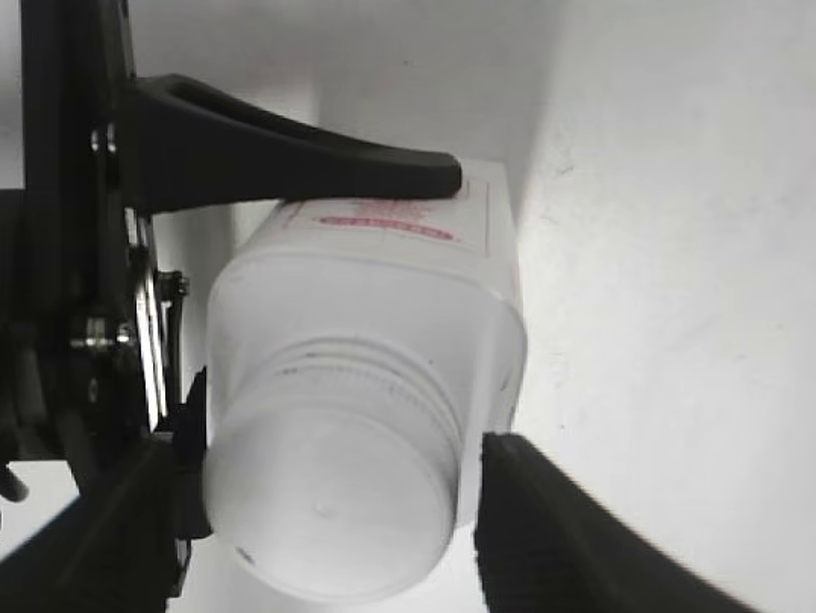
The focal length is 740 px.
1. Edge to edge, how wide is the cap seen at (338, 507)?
4.0 cm
